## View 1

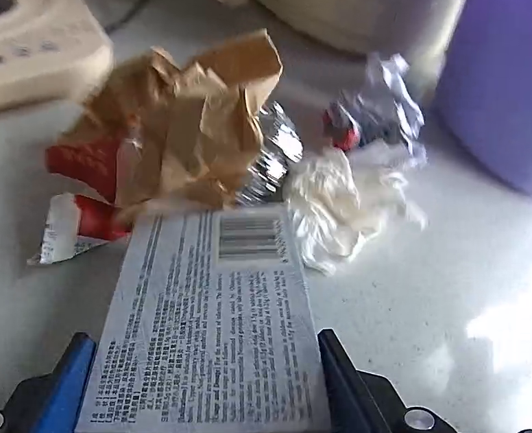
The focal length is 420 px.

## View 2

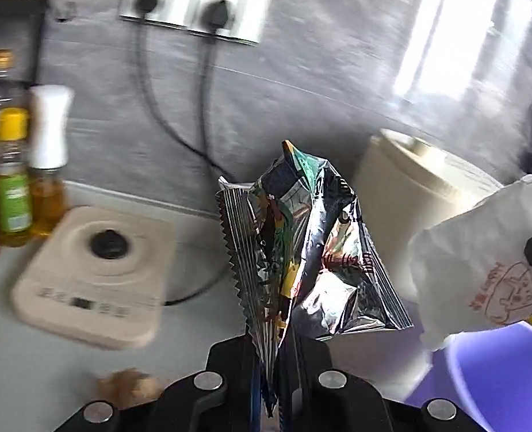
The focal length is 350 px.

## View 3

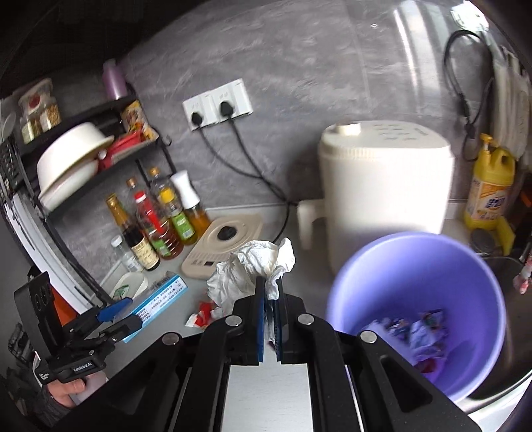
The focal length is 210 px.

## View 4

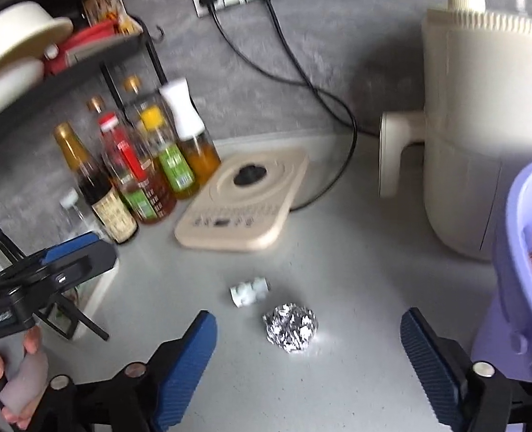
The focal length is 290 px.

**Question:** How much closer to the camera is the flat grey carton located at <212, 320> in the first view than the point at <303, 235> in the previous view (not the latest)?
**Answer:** 11.0 in.

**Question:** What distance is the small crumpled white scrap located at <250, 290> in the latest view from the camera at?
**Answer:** ~11.9 in.

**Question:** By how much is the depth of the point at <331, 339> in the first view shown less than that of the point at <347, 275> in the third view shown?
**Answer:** 2.8 in.

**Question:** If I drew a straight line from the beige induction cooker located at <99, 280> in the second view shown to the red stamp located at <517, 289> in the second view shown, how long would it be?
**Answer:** ~15.6 in.

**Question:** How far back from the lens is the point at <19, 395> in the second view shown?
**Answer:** ~9.4 in.

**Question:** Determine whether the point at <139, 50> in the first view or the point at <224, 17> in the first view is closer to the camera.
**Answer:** The point at <139, 50> in the first view.

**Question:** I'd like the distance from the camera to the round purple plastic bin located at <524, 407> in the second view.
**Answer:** ~10.3 in.

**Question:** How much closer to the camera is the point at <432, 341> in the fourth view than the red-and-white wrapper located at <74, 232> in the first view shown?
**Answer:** 3.6 in.

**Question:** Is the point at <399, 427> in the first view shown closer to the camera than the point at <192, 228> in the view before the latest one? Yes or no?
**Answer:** Yes.

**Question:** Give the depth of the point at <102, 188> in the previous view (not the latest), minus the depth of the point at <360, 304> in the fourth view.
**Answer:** 7.7 in.

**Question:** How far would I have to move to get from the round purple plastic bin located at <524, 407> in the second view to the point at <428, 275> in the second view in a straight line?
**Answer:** ~9.8 in.

